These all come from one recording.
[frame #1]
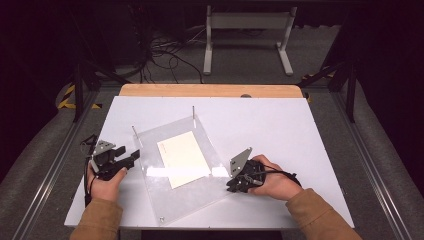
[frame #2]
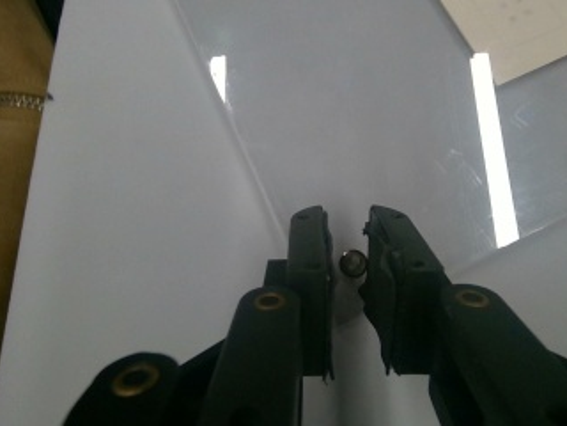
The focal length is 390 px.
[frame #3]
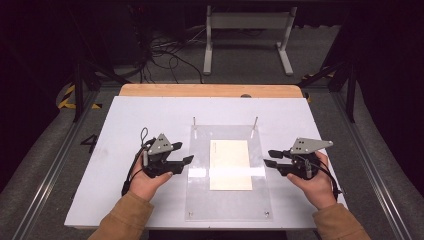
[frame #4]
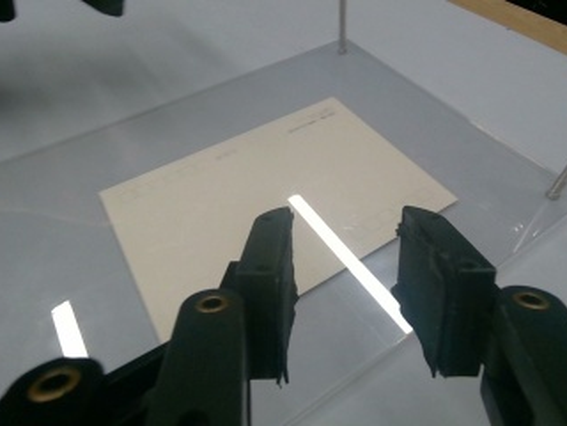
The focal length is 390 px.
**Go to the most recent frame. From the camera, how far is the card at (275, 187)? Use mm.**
roughly 249 millimetres

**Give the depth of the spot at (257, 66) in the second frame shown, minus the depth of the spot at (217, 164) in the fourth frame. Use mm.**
-124 millimetres

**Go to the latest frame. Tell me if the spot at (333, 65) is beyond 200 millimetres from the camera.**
yep

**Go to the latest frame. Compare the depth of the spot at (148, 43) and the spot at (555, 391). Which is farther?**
the spot at (148, 43)

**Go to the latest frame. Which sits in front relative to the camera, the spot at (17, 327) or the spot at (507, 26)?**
the spot at (17, 327)

